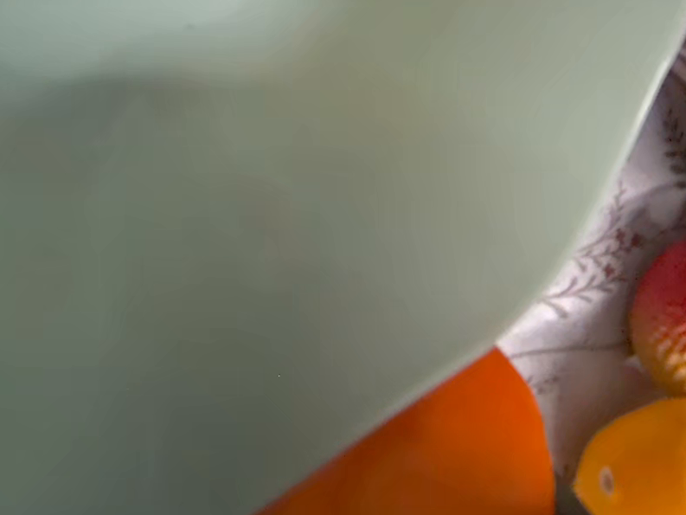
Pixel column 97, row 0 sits 11 centimetres from the camera.
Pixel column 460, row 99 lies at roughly 9 centimetres from the camera.
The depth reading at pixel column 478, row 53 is 10 centimetres.
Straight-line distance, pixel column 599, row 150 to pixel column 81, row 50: 9 centimetres.
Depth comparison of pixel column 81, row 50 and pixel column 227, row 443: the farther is pixel column 81, row 50.
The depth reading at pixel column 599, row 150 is 9 centimetres.
